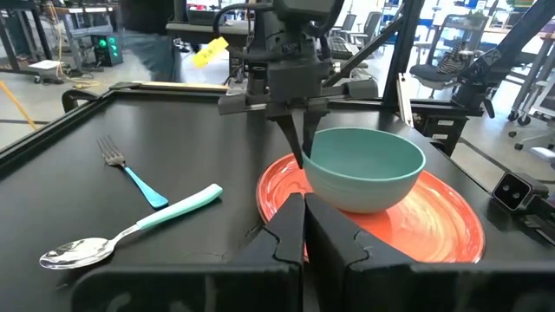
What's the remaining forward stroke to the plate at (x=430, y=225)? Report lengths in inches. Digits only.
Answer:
7.4
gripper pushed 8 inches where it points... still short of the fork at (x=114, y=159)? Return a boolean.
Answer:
true
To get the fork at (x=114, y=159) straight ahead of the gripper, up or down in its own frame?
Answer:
down
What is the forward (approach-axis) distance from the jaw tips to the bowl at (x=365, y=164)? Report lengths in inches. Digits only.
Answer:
11.2
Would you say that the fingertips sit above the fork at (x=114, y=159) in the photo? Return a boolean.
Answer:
false
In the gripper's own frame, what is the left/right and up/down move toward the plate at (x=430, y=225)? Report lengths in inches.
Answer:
right 6.6, down 5.2
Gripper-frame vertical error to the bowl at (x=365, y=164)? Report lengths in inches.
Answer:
down 3.6
